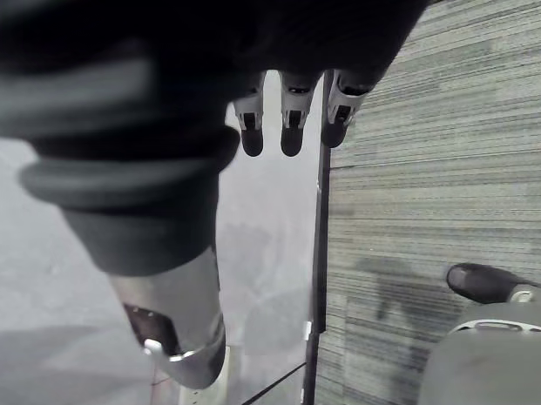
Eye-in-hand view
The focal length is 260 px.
In this picture, how far from the camera is the spot at pixel 214,257?
76 mm.
How far from the camera would you say the spot at pixel 246,80 is?
59 mm.
Of the spot at pixel 68,282 and the spot at pixel 527,17, is the latter farther from the camera?
Yes.
How far is the spot at pixel 527,17 away from the spot at pixel 68,282?
886 mm.
Which is closer to the camera if you compare the spot at pixel 58,327 and the spot at pixel 394,344?
The spot at pixel 58,327.
